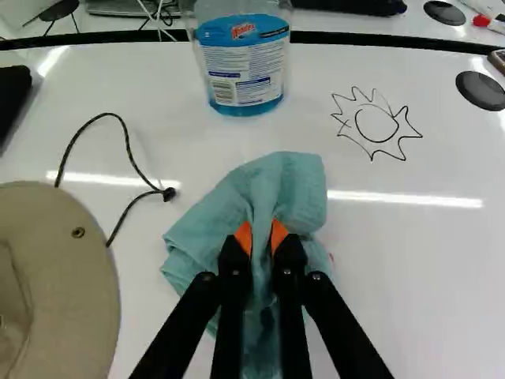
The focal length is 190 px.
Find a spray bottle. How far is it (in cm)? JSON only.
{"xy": [241, 63], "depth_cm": 20.6}
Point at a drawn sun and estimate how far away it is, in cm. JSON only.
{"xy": [375, 126], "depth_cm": 27.2}
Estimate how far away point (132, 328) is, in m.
0.185
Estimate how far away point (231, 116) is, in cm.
27.9
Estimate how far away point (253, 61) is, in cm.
20.6
